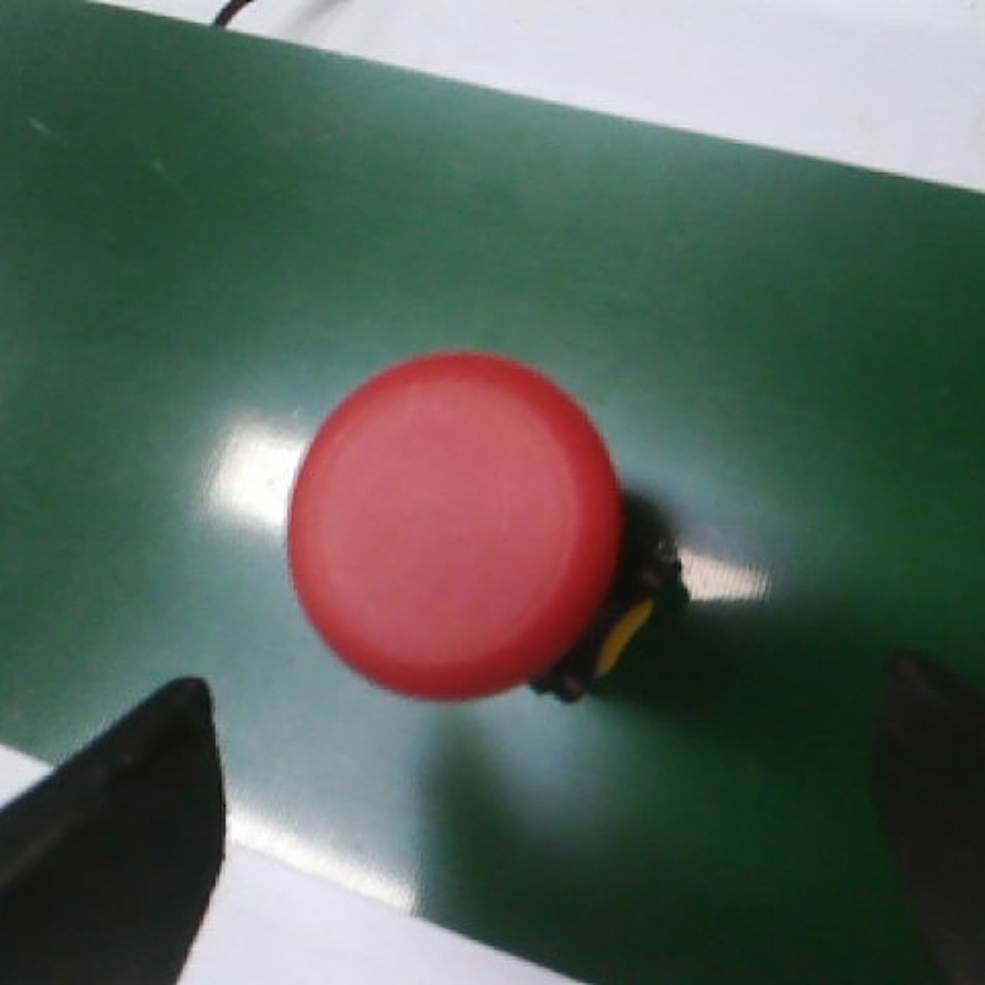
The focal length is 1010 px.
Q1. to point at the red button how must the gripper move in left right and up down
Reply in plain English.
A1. 11 mm to the left and 31 mm up.

